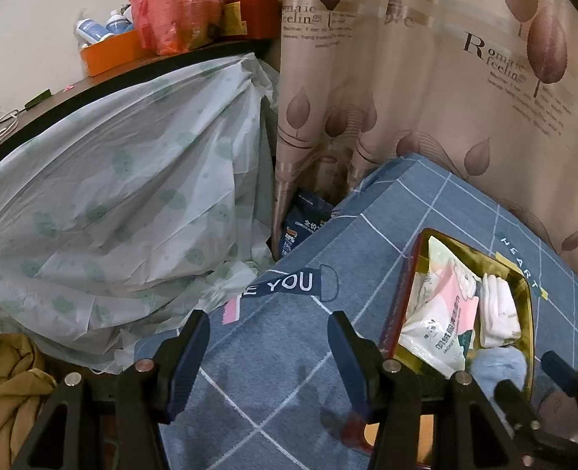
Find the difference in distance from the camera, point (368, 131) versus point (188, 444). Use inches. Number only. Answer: 13.2
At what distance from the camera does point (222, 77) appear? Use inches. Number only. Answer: 19.4
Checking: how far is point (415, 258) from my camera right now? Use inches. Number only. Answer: 9.4
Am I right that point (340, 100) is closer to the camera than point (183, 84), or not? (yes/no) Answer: No
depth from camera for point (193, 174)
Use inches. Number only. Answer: 21.8
